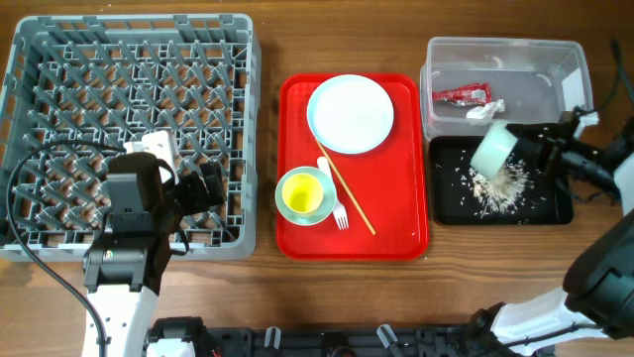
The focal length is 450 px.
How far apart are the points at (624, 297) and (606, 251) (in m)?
0.048
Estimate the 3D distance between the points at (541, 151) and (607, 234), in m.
0.276
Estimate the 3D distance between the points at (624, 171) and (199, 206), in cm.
59.4
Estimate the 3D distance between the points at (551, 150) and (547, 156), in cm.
1.5
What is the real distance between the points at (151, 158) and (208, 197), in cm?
14.3
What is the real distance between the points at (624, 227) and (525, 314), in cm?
20.2
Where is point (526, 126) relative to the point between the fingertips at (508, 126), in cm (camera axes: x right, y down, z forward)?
2.5, 0.2, -1.4
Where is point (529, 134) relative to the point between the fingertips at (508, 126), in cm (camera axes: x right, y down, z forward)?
3.3, 1.5, -0.8
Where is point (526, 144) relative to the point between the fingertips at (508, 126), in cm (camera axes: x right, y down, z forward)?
1.5, 3.4, -3.5
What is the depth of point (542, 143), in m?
0.734
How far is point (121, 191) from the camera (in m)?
0.529
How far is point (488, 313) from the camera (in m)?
0.719
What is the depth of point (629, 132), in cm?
70.7
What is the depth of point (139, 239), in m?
0.518
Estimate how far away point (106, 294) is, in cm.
48.3
